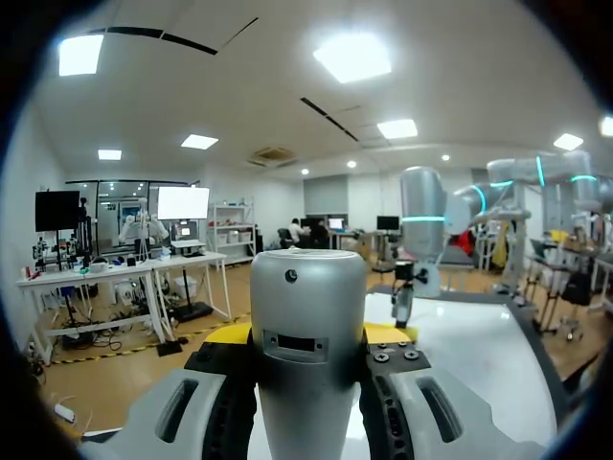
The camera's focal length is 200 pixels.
Can you estimate how far the spot at pixel (269, 105) is from the spot at pixel (327, 84)?
A) 0.4 meters
B) 0.9 meters
C) 4.1 meters
D) 1.9 meters
B

what depth is the spot at pixel (286, 172) at
A) 5.3 meters
B) 3.8 meters
C) 7.4 meters
D) 10.4 meters
A

Not the pixel distance, the real one: how far is the spot at pixel (369, 158) from the spot at pixel (176, 218)?
A) 6.0 meters
B) 4.0 meters
C) 2.7 meters
D) 8.8 meters
B

Estimate, in the real 3D scene, the distance from the spot at pixel (210, 86) to the spot at pixel (286, 172).
A) 11.4 meters
B) 3.7 meters
C) 6.5 meters
D) 2.1 meters
B

I'm trying to figure out if the spot at pixel (408, 315) or the spot at pixel (210, 86) is closer to the camera. Which?
A) the spot at pixel (210, 86)
B) the spot at pixel (408, 315)
B

depth from camera for the spot at pixel (369, 158)
A) 4.3 meters
B) 2.8 meters
A

whats closer to the camera the spot at pixel (269, 105) or the spot at pixel (176, 218)
A) the spot at pixel (176, 218)
B) the spot at pixel (269, 105)
A

Checking: how far is the spot at pixel (327, 84) from my camera right now?
A) 3.8 meters
B) 1.9 meters
B

